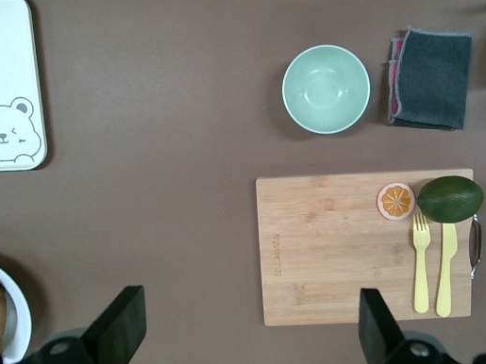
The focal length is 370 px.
Question: How far forward is the cutting board near (x=328, y=245), measured from the fingertips along where the gripper points? Answer in mm.
Answer: About 390 millimetres

Question: Straight-line distance, gripper fingertips to the blue bowl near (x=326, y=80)? Answer in mm.
Answer: About 422 millimetres

Question: Does reaching the cutting board near (x=328, y=245) mean moving the hand left or right?
Answer: Right

